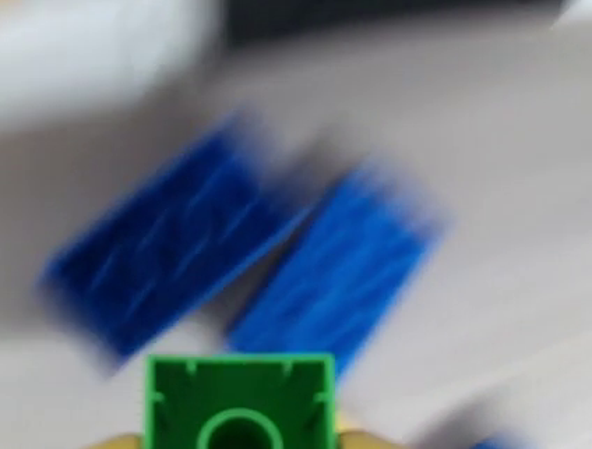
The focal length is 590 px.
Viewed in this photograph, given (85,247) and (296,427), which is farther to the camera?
(85,247)

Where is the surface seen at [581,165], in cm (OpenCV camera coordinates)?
(10.9, -2.0, 20.0)

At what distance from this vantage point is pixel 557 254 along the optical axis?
0.195 metres

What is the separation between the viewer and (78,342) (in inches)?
6.15

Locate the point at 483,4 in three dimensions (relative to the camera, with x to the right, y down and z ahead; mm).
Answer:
(56, -62, 155)

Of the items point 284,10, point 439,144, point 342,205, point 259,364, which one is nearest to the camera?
point 259,364

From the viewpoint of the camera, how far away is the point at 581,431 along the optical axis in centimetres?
19.7

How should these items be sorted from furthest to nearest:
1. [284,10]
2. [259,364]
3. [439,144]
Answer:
[439,144]
[284,10]
[259,364]

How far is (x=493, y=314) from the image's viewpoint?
0.188 meters

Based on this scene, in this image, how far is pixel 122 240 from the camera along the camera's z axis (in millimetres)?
142

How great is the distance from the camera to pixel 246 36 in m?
0.135

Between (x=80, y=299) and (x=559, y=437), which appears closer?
(x=80, y=299)

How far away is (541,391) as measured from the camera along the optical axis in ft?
0.630

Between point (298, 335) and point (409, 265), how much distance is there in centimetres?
3.7

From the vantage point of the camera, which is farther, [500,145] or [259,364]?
[500,145]

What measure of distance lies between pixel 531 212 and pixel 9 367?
176mm

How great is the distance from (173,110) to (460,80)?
96 mm

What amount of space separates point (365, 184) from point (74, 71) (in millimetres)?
81

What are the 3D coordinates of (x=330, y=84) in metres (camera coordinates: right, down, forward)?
(0.011, -0.043, 0.177)

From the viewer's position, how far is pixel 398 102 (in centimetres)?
18.3

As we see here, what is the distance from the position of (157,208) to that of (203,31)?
46 mm

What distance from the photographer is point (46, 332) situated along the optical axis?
0.154 metres
